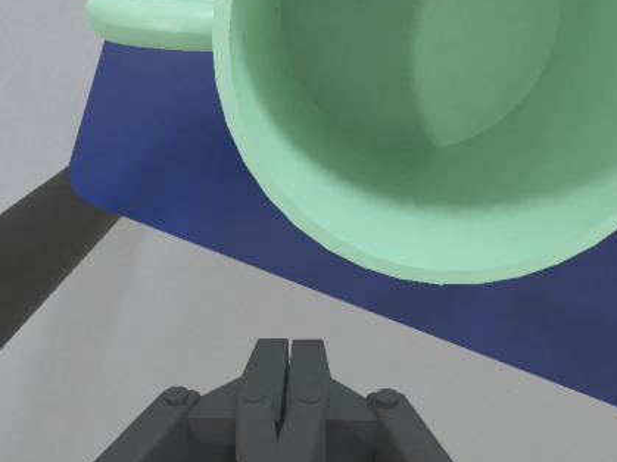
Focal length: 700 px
Q: The point at (426, 9) to the mug at (451, 96), how far? Use a full sentence.
A: The actual distance between the point at (426, 9) and the mug at (451, 96) is close to 28 millimeters.
Q: Which is the far one, the point at (526, 434) or the point at (236, 184)? Use a full sentence.
A: Of the point at (526, 434) and the point at (236, 184), the more remote from the camera is the point at (526, 434).
Q: Camera distance of the mug at (451, 96)? Use a full sentence.
A: The estimated depth of the mug at (451, 96) from the camera is 222 millimeters.
Q: Is the point at (426, 9) or is the point at (539, 295) the farther one from the camera? Use a full sentence.
A: Of the two, the point at (426, 9) and the point at (539, 295), the farther is the point at (539, 295).
